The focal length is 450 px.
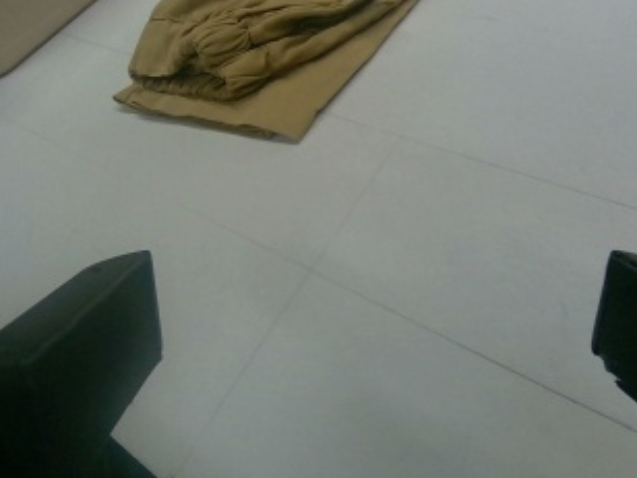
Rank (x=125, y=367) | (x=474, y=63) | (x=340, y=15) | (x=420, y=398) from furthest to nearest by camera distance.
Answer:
(x=340, y=15) > (x=474, y=63) > (x=420, y=398) > (x=125, y=367)

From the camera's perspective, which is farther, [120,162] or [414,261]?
[120,162]

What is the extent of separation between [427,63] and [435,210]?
4.31 inches

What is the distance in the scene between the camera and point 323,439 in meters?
0.18

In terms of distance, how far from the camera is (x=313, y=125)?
0.885 feet

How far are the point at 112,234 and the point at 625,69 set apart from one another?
300mm

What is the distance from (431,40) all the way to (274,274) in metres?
0.18

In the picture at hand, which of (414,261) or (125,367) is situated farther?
(414,261)

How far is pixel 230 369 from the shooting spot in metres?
0.20

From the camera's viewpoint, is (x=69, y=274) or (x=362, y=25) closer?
(x=69, y=274)

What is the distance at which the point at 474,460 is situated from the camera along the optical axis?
0.532ft

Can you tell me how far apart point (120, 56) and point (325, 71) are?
17.9 centimetres

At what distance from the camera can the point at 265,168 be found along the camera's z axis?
0.853 ft

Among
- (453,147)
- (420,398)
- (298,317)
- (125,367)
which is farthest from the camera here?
(453,147)

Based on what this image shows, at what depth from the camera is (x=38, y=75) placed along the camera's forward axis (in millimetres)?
370

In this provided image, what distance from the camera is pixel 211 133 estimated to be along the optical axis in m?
0.29

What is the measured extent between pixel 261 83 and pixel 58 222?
5.92 inches

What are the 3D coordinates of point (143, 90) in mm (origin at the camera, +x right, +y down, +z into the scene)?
(-120, -103, 313)

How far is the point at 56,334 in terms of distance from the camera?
64 mm

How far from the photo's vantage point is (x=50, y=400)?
2.43 inches

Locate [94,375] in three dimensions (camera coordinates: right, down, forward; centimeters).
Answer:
(-3.5, 2.1, 7.1)

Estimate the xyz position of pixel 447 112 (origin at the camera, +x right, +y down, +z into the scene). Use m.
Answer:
(0.073, -0.071, 0.250)

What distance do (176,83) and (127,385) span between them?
262 millimetres
